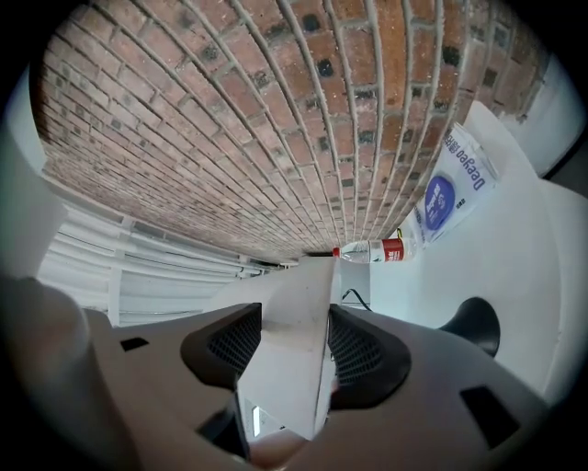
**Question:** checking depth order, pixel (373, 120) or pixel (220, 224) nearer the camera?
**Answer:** Pixel (373, 120).

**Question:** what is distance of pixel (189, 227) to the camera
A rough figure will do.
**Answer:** Approximately 994 mm.

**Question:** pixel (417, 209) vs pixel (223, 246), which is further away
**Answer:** Pixel (223, 246).

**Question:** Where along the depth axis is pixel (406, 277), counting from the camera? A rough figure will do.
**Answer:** Approximately 356 mm.

